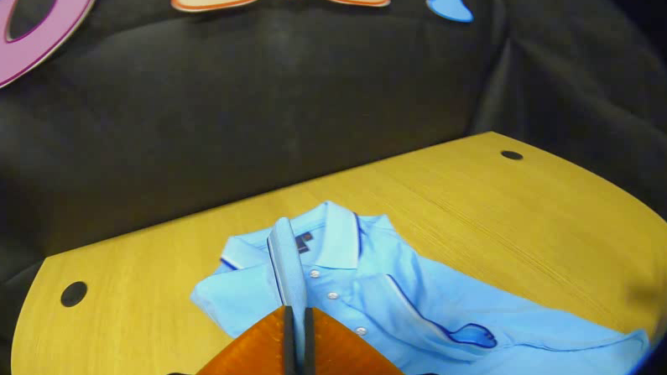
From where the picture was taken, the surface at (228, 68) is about 0.302 metres away.
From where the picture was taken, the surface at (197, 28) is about 0.254 metres away.
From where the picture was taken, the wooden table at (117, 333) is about 0.153 metres away.
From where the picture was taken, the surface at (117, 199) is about 0.299 metres away.
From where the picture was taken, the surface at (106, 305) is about 0.181 metres away.
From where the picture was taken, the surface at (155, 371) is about 0.128 metres away.
